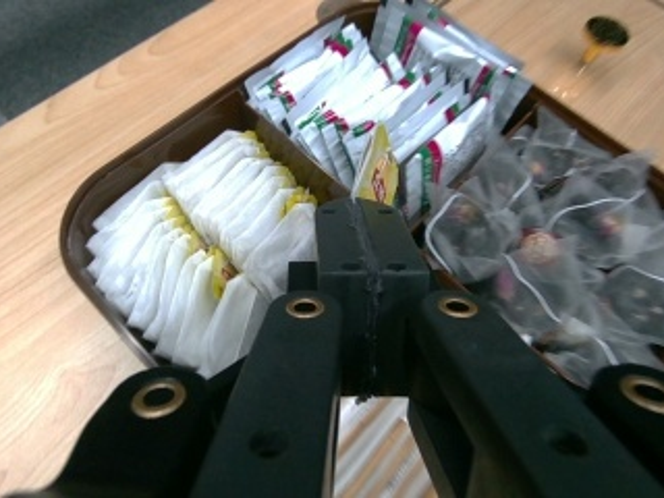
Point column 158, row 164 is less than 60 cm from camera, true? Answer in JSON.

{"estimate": true}

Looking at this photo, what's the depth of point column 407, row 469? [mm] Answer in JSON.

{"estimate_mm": 182}

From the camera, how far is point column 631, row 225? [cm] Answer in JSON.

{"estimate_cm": 22.5}

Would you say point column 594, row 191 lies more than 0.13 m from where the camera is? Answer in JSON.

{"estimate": true}

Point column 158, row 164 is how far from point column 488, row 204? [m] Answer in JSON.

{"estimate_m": 0.174}

